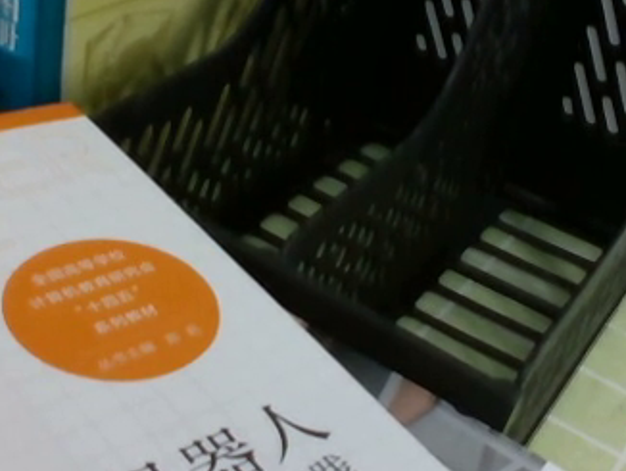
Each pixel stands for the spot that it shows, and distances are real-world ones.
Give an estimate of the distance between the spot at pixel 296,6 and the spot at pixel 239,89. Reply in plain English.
They're about 4 cm apart.

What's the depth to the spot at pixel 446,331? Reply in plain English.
Close to 45 cm.

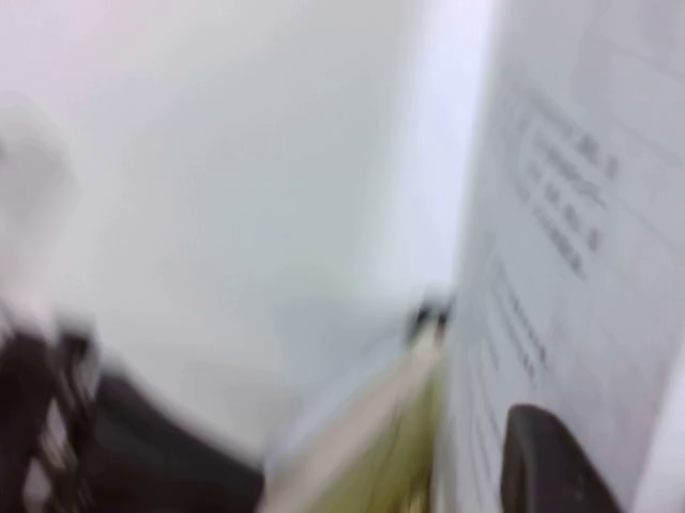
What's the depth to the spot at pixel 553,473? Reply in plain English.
Close to 8 cm.

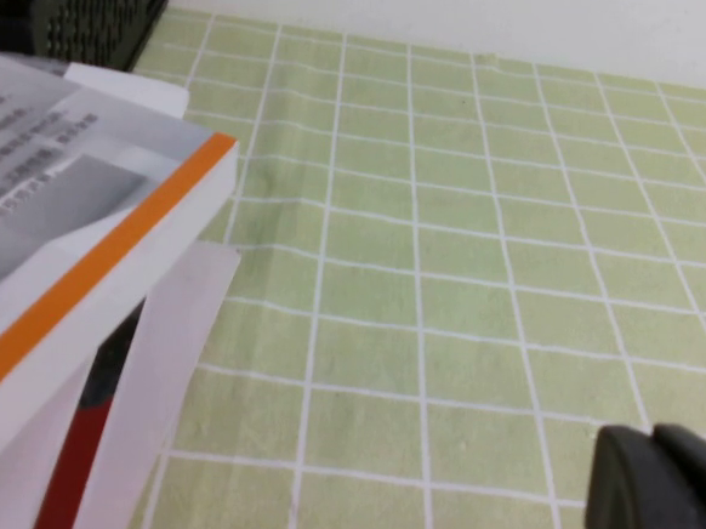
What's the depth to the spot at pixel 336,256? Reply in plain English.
Close to 34 cm.

